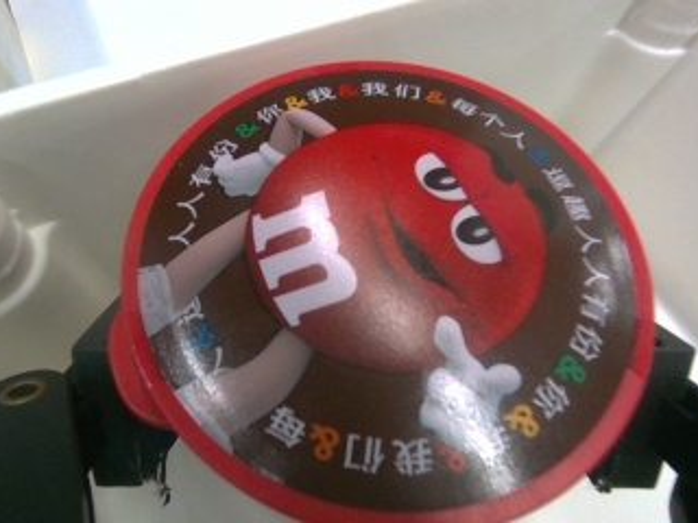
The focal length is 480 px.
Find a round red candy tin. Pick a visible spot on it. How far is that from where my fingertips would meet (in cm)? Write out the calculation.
Where the fingertips would meet: pixel (350, 288), depth ≈ 11.2 cm
Round red candy tin: pixel (384, 295), depth ≈ 5.1 cm
Forward = object depth - fingertip depth = 5.1 - 11.2 = -6.1 cm
Right of the fingertips ≈ -0.1 cm
Down from the fingertips ≈ -0.3 cm
Distance = √(forward² + right² + down²) = √((-6.1)² + (-0.1)² + (-0.3)²) = 6.1 cm
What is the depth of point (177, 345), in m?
0.050
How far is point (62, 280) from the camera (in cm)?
9.1
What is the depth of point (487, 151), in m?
0.060
